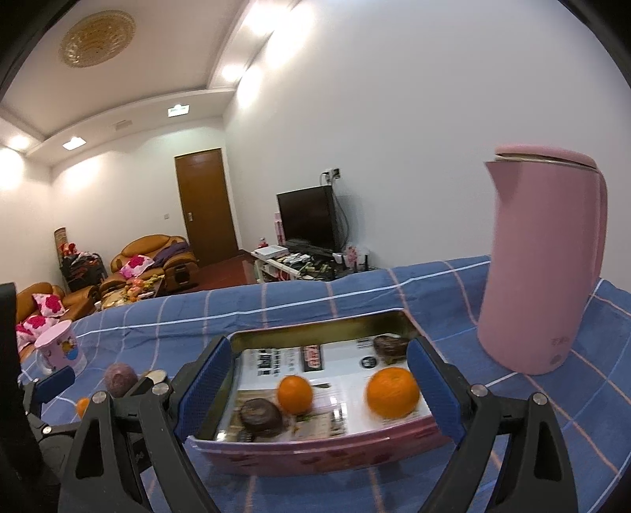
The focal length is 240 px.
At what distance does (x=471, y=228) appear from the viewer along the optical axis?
35.23 inches

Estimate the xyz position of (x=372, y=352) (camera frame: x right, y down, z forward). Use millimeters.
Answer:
(62, 92, 259)

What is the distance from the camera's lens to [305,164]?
6.118 ft

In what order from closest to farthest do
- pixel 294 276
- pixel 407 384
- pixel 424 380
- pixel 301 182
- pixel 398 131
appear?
pixel 424 380
pixel 407 384
pixel 398 131
pixel 294 276
pixel 301 182

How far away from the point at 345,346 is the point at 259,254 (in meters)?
2.019

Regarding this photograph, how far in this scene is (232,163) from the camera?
11.857 ft

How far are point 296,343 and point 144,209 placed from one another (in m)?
4.303

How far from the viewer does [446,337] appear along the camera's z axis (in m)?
0.257

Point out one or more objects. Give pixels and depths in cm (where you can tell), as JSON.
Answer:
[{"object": "pink kettle", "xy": [544, 268]}, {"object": "pink tin tray", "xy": [316, 454], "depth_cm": 12.1}]

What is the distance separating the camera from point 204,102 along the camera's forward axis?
2871mm

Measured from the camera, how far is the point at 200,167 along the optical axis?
366.5 cm

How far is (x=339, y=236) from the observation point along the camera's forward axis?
158.1cm

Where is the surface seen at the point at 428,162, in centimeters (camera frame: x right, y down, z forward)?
(52.1, -51.8, 97.8)

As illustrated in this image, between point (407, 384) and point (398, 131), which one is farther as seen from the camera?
point (398, 131)

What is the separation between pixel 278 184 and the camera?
239.1 cm

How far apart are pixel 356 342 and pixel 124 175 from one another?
458.7cm

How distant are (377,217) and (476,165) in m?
0.694

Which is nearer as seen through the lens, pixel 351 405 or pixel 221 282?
pixel 351 405
